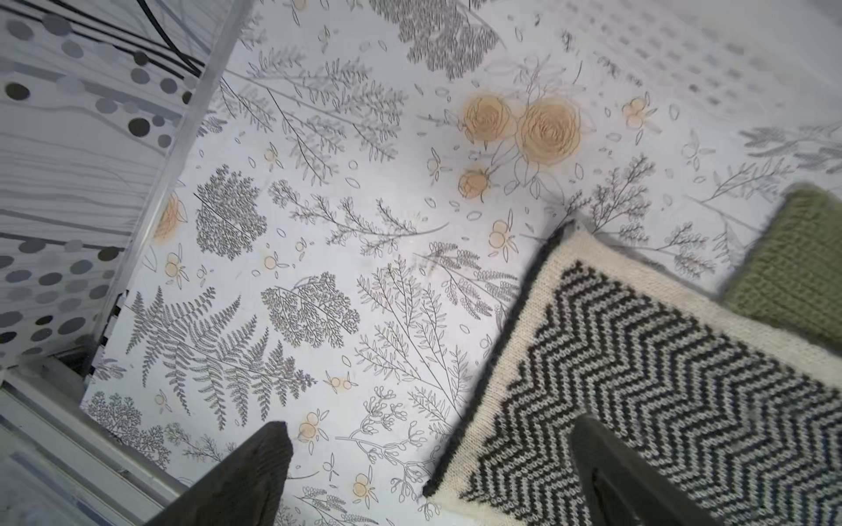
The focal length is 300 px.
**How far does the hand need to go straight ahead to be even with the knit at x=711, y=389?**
6.9 cm.

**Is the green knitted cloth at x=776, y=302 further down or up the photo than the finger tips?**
Up.

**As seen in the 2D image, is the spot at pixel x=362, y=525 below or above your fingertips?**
Below.

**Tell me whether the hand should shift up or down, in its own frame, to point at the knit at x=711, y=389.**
Down.

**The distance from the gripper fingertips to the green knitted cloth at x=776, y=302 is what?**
22.7 cm.

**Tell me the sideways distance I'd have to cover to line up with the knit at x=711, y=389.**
Right by 18.0 cm.

